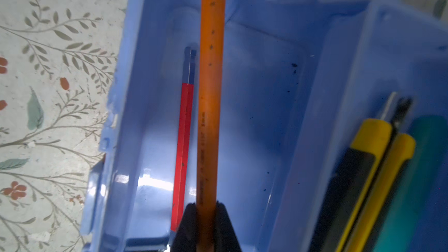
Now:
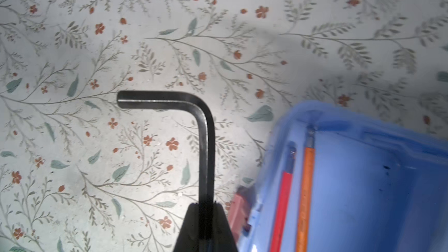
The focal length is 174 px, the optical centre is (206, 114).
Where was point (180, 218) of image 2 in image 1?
[40, 178]
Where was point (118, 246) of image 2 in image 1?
out of view
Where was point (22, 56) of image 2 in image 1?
out of view
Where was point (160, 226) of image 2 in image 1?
[6, 198]
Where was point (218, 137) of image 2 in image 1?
[81, 45]
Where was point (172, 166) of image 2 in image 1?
[4, 102]
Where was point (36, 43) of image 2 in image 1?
out of view
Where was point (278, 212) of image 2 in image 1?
[181, 137]
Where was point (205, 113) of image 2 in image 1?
moved
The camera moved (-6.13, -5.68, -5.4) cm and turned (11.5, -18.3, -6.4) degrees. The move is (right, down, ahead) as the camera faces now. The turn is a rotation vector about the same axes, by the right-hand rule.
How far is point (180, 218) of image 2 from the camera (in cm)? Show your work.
Match in image 1: (40, 178)
Lens distortion: small, but non-square pixels can throw off triangulation
Depth ≈ 22.7 cm
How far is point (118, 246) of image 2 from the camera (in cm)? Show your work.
Match in image 1: out of view, so can't triangulate
Depth ≈ 23.7 cm
